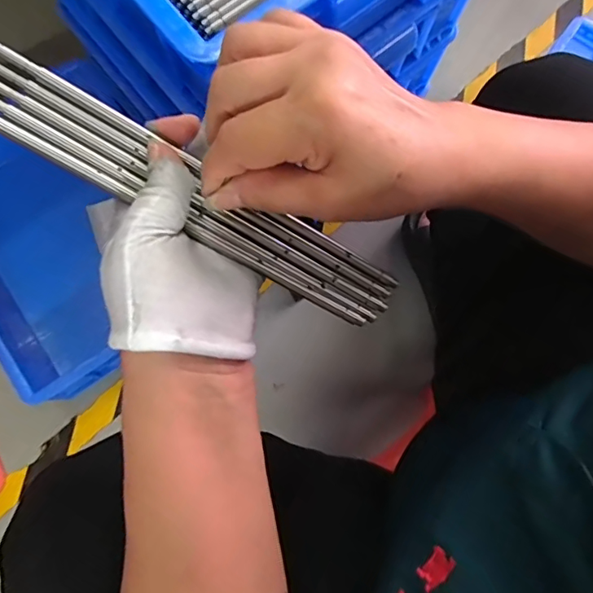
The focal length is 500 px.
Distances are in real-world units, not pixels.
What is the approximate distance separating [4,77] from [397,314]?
65.1 cm

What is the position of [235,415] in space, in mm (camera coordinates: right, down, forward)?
(-30, 57, 251)

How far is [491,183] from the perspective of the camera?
0.777ft

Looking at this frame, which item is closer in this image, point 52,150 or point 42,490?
point 52,150

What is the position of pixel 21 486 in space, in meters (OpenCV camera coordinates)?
(-0.387, 0.266, 0.735)

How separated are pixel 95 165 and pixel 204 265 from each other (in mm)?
78

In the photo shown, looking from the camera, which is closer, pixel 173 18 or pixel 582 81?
pixel 173 18

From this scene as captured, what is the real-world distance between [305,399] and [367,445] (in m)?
0.109

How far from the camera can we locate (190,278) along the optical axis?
0.239 meters

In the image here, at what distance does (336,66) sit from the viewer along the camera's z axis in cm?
20.4

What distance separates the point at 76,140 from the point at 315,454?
1.030ft

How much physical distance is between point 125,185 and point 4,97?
0.233ft

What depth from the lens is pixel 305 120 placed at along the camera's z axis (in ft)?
0.645

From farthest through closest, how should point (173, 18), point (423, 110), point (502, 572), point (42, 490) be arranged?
point (42, 490), point (173, 18), point (423, 110), point (502, 572)

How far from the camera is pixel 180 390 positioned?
239 mm

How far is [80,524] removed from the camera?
34.1cm

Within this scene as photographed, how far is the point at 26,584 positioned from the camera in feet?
1.056

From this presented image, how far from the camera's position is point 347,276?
0.299 metres

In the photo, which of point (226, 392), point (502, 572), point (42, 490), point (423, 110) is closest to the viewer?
point (502, 572)

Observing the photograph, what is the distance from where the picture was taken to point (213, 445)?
24.8 centimetres

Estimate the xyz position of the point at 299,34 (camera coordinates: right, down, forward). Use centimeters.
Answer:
(0.1, -12.0, 22.3)

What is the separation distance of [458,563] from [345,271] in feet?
0.503

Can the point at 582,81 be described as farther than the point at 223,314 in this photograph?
Yes
